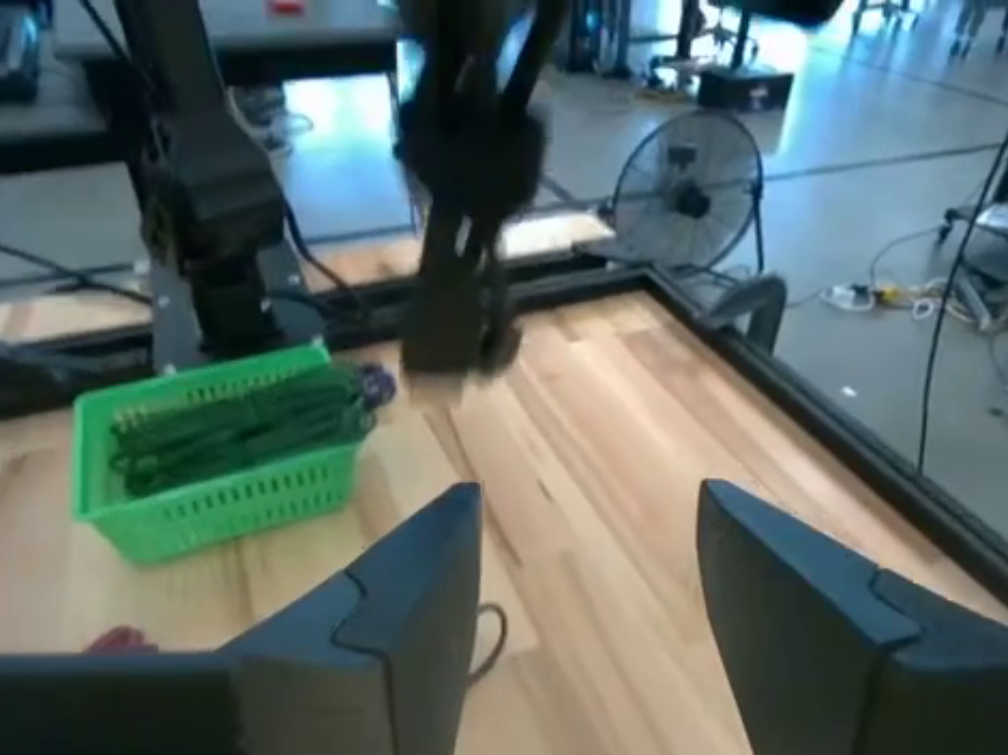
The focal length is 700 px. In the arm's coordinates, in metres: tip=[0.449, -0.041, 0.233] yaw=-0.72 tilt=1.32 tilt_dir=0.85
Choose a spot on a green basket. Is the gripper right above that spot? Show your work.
Green basket: at (157, 526)
Going straight down, the gripper lands: below the image
Gap right in the image ≈ -0.205 m
Gap up in the image ≈ 0.182 m
Image right, in the arm's axes = (cos(yaw), sin(yaw)) = (cos(-0.72), sin(-0.72)) = (0.752, -0.659)
Image up, in the arm's axes = (-sin(yaw), cos(yaw)) = (0.659, 0.752)
Move = gap right * image right + gap up * image up = -0.205 * (0.752, -0.659) + 0.182 * (0.659, 0.752) = (-0.034, 0.272) m
Goal = tip + move = (0.449, -0.041) + (-0.034, 0.272) = (0.415, 0.231) m
Distance to move = sqrt((-0.034)^2 + 0.272^2) = 0.274 m
Lined up (within 0.02 m)? 0.274 >= 0.02, so no
